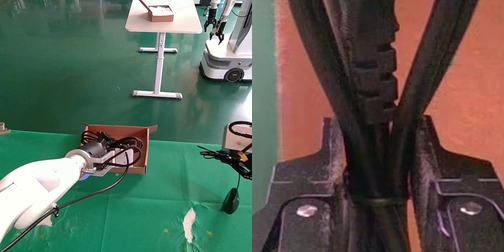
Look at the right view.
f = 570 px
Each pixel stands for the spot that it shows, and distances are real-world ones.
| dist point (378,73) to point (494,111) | 124 mm |
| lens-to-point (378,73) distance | 144 mm |
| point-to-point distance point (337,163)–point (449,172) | 27 mm |
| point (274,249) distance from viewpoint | 112 mm |
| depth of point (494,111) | 257 mm |
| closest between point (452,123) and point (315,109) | point (452,123) |
